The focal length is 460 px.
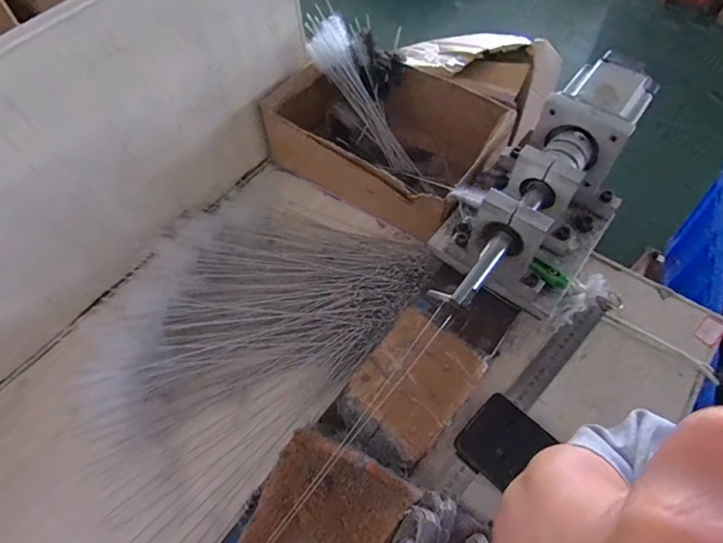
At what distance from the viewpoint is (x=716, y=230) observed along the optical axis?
912 millimetres

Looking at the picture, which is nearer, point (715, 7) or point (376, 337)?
point (376, 337)

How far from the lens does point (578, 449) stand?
0.859ft

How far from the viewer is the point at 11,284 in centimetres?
46.2

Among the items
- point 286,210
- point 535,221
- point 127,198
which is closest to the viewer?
point 535,221

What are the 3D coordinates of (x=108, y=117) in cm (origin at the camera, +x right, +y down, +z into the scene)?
(-24.9, -15.1, 46.6)

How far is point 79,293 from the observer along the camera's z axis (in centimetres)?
51.0

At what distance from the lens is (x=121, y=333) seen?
46.8cm

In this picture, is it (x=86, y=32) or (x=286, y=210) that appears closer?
(x=86, y=32)

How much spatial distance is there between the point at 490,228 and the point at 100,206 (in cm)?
39.9

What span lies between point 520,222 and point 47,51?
42.2cm

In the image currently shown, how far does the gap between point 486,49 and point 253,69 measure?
469 mm

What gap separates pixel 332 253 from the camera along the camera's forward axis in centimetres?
57.8

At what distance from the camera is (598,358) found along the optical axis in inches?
19.62

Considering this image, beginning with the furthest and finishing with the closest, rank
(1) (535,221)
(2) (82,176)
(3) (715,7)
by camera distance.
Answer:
(3) (715,7) > (2) (82,176) > (1) (535,221)

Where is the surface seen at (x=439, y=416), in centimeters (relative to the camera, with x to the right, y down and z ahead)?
(7.4, 13.9, 42.9)

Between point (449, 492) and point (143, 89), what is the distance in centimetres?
50.4

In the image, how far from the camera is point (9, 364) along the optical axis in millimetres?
488

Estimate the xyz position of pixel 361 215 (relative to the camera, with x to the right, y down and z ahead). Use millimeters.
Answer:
(1, -72, 618)

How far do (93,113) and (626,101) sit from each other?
1.710ft

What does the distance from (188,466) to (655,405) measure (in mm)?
481

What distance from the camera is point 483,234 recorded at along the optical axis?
0.436 metres

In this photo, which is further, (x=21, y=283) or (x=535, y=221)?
(x=21, y=283)
